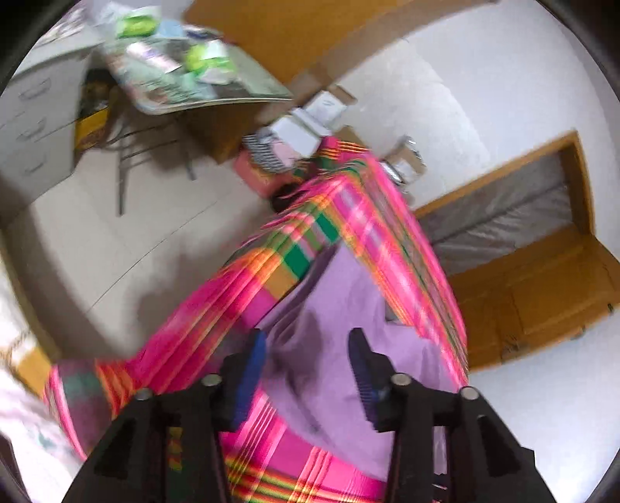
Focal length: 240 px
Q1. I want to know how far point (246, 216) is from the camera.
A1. Roughly 111.8 cm from the viewpoint.

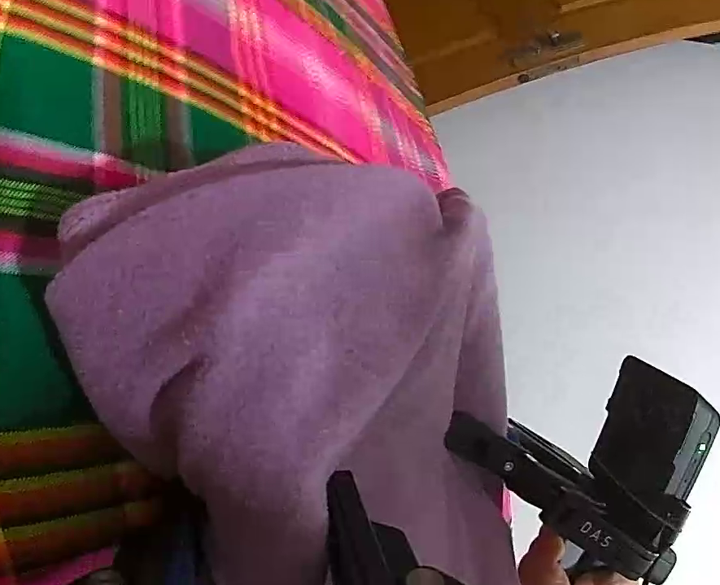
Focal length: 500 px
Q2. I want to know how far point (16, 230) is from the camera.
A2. Roughly 10.3 cm from the viewpoint.

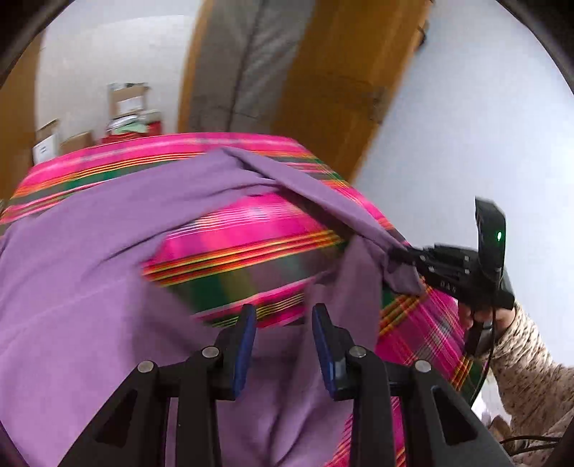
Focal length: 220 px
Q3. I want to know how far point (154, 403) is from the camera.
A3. Roughly 5.0 cm from the viewpoint.

